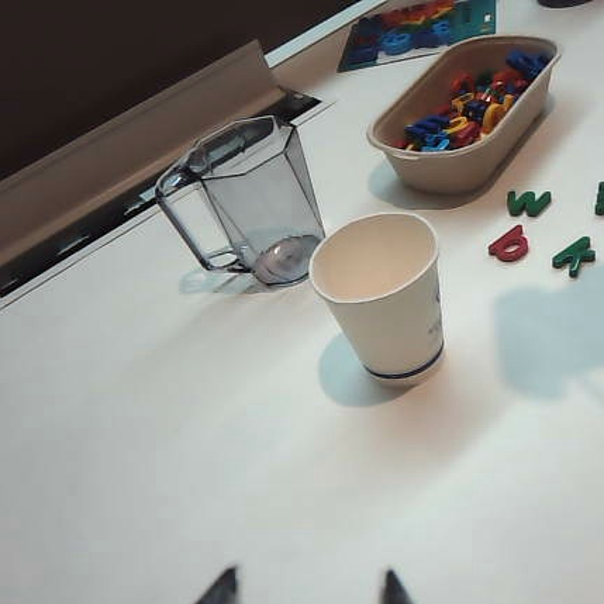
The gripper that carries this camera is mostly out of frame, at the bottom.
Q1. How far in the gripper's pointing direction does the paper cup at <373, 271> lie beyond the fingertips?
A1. 11.7 inches.

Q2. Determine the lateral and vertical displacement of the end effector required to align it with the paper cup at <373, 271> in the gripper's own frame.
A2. 0.3 inches to the right, 2.9 inches down.

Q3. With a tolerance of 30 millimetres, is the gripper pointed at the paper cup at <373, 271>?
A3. No.

